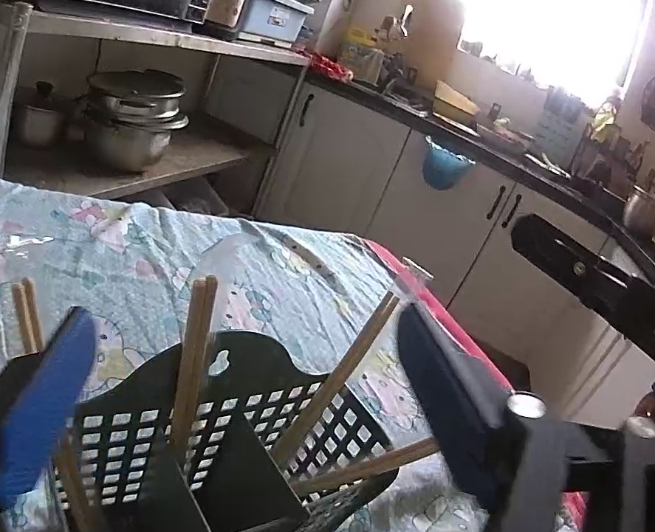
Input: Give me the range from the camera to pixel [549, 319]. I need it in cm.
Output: 155.4
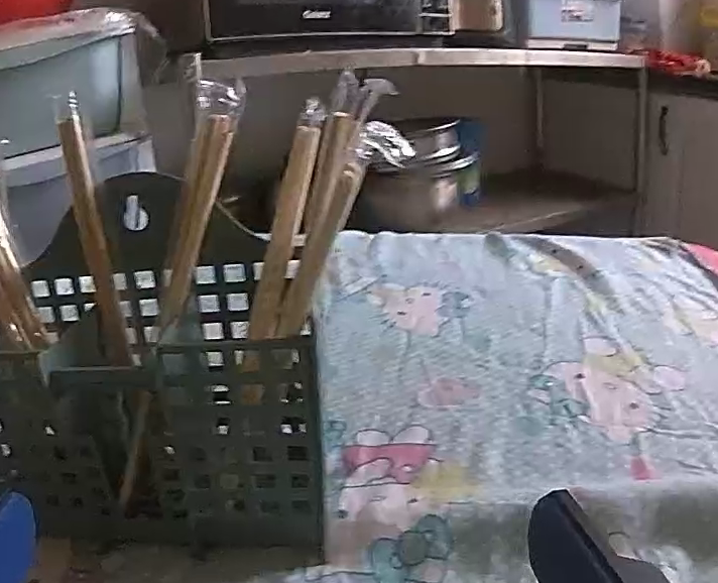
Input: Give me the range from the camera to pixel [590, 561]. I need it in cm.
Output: 8.5
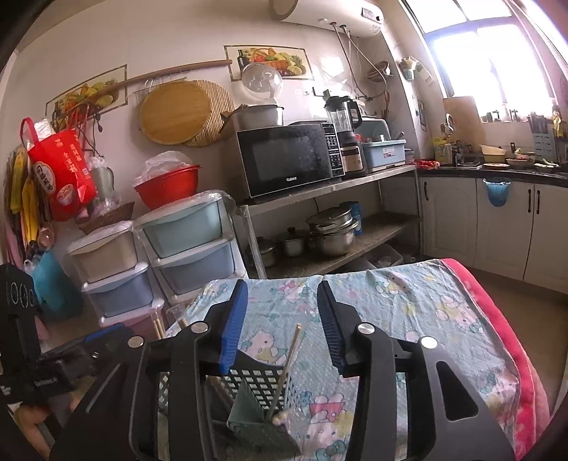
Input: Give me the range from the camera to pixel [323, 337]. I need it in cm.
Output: 37.9
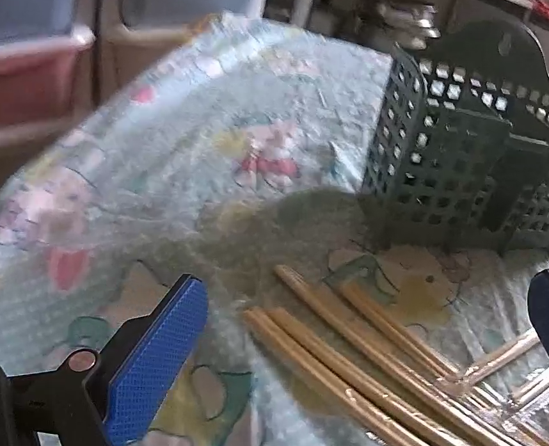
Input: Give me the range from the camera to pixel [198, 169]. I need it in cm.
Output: 29.4
